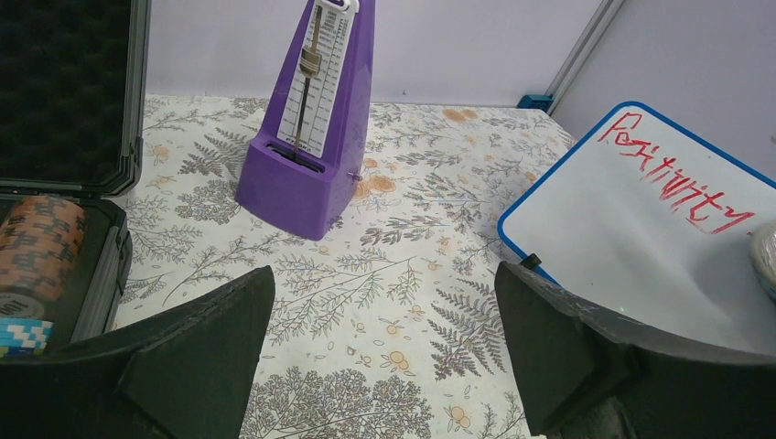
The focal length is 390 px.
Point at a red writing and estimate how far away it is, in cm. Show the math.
Position in the image: (712, 215)
Endpoints: (612, 124), (730, 227)
Apparent span = sqrt((730 - 612)^2 + (227 - 124)^2) = 157 px
Real span ≈ 14.7 cm
Distance from the camera = focal length * real span / apparent span = 390 * 14.7 / 157 = 36.5 cm
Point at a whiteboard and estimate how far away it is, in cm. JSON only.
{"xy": [634, 219], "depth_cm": 38.8}
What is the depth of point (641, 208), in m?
0.389
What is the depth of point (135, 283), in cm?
28.4
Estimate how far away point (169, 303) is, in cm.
28.2
